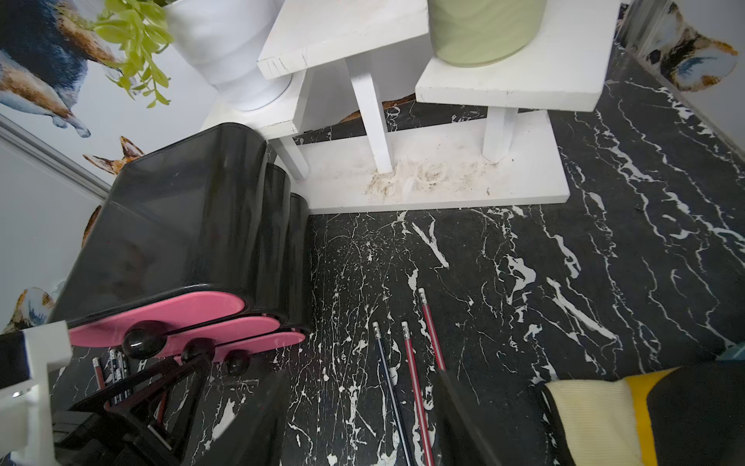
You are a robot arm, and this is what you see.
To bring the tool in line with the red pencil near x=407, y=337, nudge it right.
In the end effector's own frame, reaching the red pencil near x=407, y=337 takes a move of 2.0 inches right, 5.8 inches down and 6.3 inches forward.
